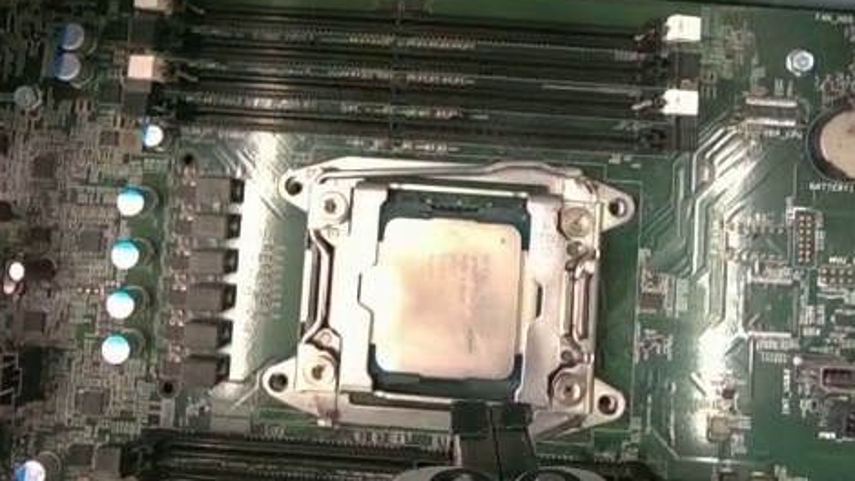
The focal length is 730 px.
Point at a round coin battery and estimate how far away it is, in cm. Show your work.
Position in the image: (850, 144)
Endpoints: (850, 110), (850, 179)
Apparent size = 179 - 110 = 69 px
Physical size ~ 2.0 cm
Depth = focal length * physical size / apparent size = 730 * 2.0 / 69 = 21.2 cm
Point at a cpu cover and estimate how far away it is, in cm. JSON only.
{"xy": [576, 292], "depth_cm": 20.1}
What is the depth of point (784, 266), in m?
0.208
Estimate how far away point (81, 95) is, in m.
0.214
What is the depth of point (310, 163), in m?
0.211
